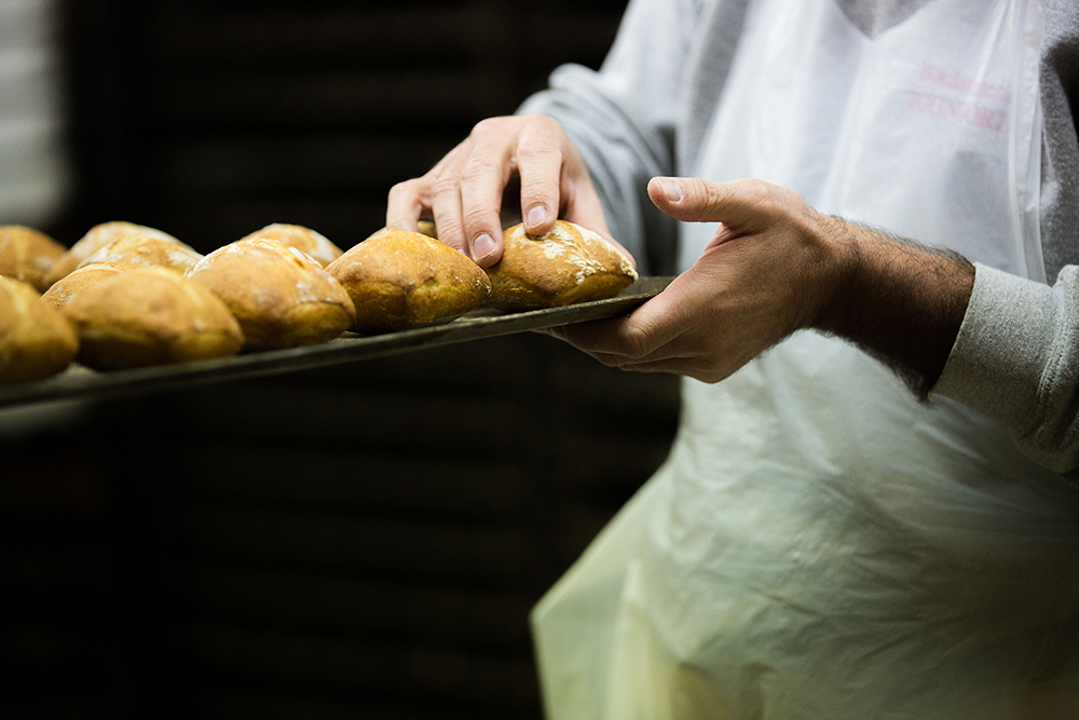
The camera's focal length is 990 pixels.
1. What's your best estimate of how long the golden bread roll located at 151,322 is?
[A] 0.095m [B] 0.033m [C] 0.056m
[A] 0.095m
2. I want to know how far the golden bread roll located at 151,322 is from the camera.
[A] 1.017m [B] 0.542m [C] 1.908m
[B] 0.542m
